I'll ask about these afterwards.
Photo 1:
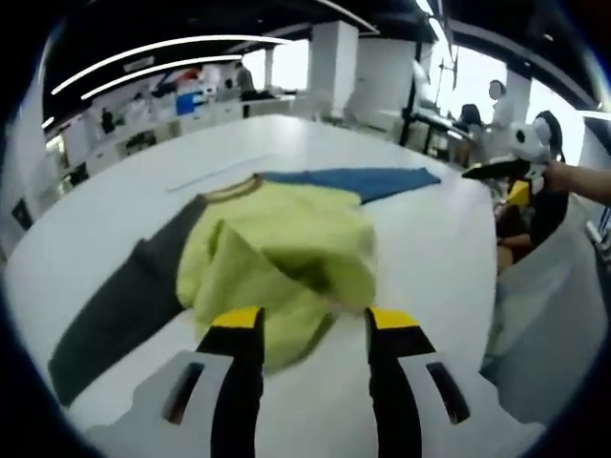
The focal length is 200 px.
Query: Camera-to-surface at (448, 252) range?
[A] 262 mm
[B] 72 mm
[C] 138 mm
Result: A
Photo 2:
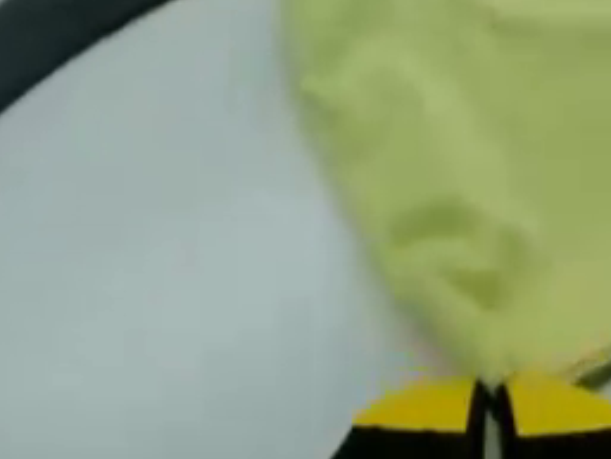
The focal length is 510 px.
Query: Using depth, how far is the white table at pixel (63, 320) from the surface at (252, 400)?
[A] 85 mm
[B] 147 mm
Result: A
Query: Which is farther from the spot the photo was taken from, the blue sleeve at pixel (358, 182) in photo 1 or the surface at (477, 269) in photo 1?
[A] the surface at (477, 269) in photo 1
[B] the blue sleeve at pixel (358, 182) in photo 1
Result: B
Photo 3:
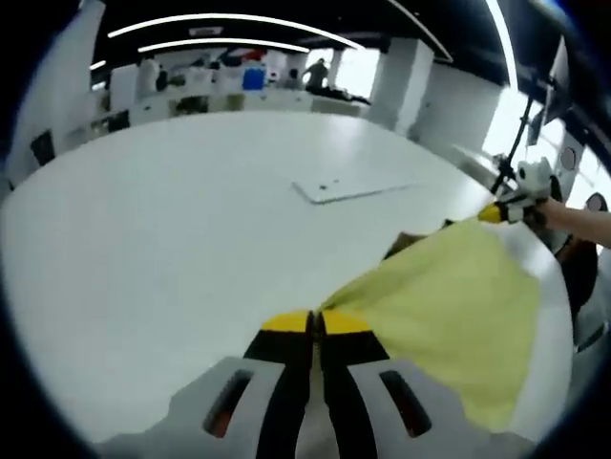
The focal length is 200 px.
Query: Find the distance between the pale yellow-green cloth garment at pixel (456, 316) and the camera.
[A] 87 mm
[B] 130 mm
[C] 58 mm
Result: B
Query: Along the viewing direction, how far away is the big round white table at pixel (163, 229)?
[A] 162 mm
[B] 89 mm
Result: A
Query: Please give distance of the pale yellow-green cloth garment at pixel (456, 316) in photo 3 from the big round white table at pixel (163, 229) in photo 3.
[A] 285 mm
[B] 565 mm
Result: A
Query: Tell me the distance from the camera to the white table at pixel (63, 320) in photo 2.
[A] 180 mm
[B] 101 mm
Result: A
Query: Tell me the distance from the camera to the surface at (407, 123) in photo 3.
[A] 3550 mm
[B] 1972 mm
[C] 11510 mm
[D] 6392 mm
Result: A
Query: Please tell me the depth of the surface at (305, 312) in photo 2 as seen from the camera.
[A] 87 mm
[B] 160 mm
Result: B
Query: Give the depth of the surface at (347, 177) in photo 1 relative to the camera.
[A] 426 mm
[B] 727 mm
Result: A
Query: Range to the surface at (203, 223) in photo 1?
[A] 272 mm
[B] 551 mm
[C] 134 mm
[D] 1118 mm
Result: A
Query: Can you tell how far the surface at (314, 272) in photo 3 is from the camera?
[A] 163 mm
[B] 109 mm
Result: A
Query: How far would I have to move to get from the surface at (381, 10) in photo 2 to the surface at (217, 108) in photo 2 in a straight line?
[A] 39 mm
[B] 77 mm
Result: B
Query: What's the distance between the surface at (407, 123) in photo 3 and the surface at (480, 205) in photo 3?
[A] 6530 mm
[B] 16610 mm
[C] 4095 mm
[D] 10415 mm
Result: C
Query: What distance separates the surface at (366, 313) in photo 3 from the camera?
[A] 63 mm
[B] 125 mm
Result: B
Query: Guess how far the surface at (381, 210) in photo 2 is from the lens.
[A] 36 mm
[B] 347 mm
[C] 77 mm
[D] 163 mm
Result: D
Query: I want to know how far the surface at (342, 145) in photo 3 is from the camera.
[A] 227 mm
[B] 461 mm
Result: B
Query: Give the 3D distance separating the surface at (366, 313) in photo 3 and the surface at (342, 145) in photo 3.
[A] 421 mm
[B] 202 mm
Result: A
